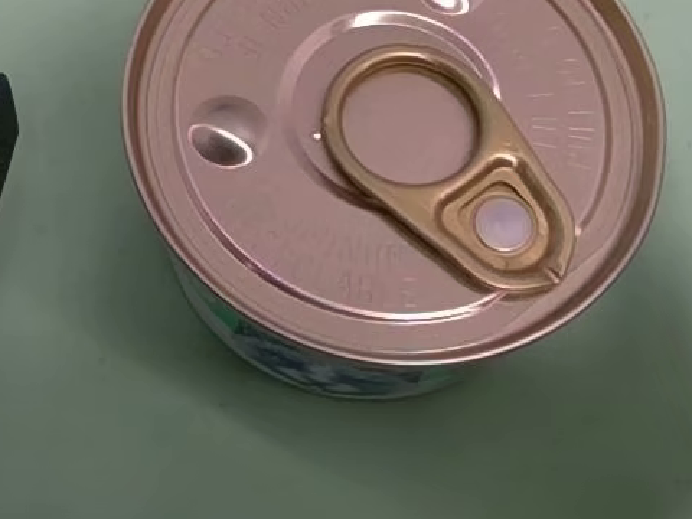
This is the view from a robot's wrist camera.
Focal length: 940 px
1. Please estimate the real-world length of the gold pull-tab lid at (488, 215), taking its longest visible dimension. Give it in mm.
about 35mm
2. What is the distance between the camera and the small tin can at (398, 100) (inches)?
about 4.6in
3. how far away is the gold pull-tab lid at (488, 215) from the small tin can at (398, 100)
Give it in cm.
about 1.8cm
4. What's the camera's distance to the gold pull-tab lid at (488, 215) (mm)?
about 111mm
